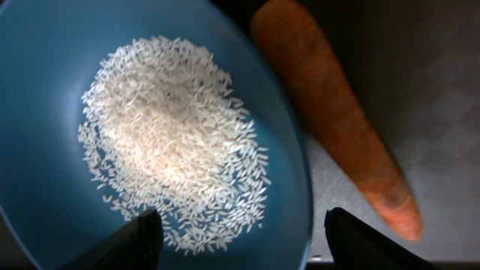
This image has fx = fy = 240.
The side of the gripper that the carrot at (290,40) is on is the right.
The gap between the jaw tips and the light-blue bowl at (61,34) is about 139 millimetres.
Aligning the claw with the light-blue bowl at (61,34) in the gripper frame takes 100 millimetres left and 64 millimetres up.
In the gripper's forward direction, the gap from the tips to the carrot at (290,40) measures 36 millimetres.
